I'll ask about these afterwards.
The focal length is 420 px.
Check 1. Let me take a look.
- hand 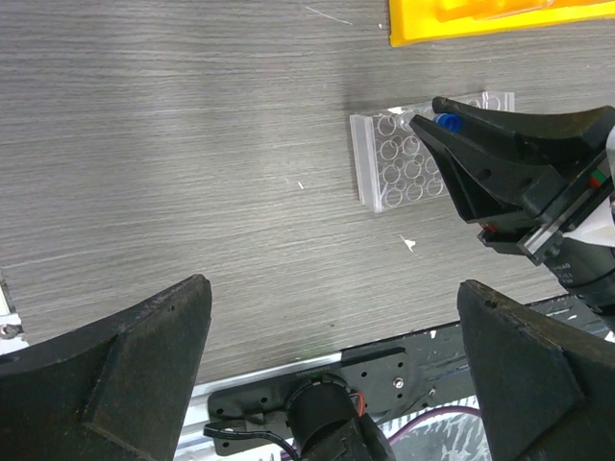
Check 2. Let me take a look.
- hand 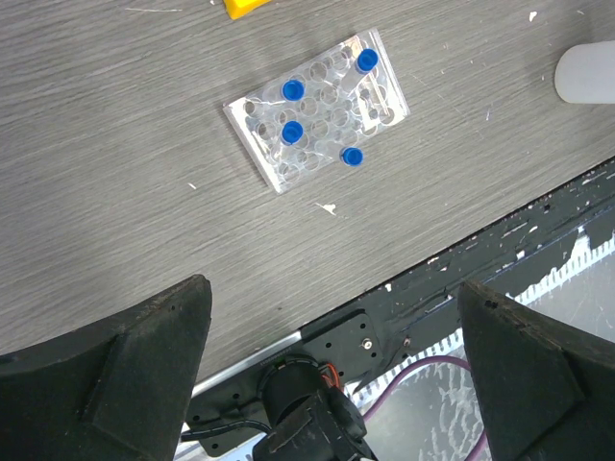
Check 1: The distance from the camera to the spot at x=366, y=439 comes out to 29.3 centimeters.
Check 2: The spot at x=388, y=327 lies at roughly 44.4 centimeters from the camera.
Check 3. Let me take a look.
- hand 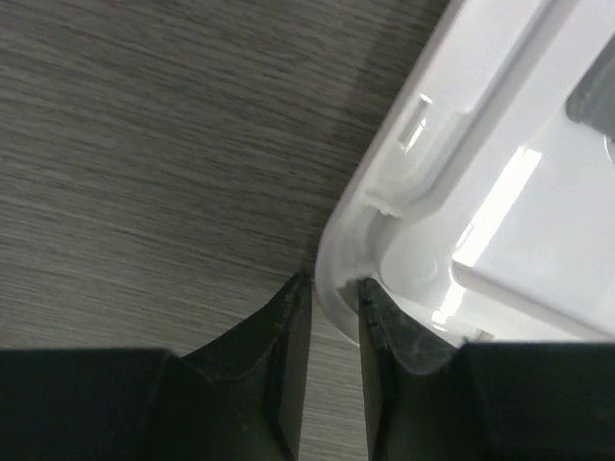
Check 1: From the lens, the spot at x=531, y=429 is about 8.8 centimeters away.
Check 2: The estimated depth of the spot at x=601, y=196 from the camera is 49.3 centimeters.
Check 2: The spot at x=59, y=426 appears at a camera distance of 7.2 centimeters.
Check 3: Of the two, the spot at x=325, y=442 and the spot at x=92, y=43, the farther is the spot at x=325, y=442.
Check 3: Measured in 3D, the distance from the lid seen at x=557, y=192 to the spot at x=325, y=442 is 14.6 centimeters.
